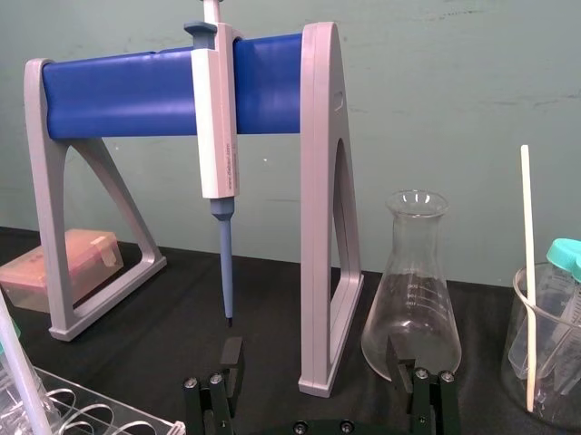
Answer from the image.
The surface at 515,219 vs the cream stick at pixel 529,271, which is nearer the lens? the cream stick at pixel 529,271
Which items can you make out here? A pipette on a stand, a conical flask, a beaker with tubes and a stick, a rack, a pinkish-lidded box and gripper jaws.
From where this photo was taken, how far away is the surface at 175,110 (cm)? approx. 29.0 cm
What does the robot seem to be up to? It seems to be getting ready to handle some of the lab equipment, though its gripper looks empty for now.
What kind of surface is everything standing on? Everything stands on a dark, black tabletop in front of a grey-green wall.
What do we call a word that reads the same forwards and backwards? It's called a palindrome, like "level".
